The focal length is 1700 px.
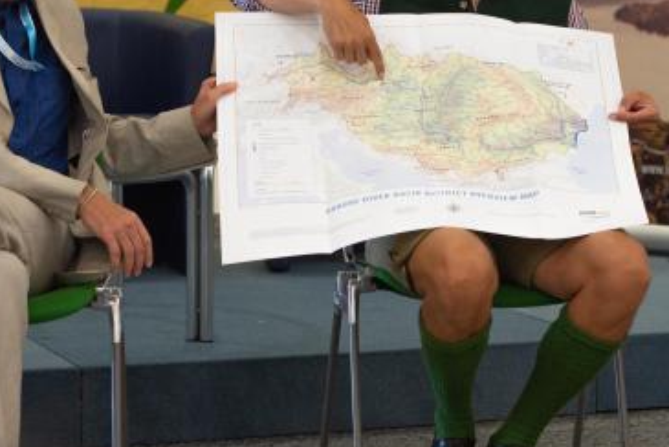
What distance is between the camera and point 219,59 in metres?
3.26

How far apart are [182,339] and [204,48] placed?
1.07 metres

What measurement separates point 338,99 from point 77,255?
23.0 inches

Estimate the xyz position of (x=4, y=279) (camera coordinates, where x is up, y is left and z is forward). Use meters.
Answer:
(-0.10, 0.57, 2.94)

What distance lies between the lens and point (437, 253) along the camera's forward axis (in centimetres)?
316

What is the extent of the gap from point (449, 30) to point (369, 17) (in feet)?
0.53

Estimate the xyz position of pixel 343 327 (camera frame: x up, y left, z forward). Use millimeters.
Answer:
(-257, -23, 4238)

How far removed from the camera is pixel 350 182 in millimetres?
3251

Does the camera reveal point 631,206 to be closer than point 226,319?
Yes

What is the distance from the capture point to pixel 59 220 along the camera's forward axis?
3.17 metres

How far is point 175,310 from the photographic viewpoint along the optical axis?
458cm

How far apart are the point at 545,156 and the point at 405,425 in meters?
1.00

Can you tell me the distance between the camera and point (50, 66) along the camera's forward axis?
326cm

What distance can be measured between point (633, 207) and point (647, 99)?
232mm

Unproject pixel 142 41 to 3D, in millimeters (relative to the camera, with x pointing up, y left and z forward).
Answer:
(579, 611, 5397)

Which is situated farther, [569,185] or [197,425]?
[197,425]

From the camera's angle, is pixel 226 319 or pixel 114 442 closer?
pixel 114 442

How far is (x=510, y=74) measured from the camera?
3.34 meters

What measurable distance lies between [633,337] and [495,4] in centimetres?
114

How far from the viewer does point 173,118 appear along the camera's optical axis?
3.33 meters

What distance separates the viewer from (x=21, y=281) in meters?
2.96
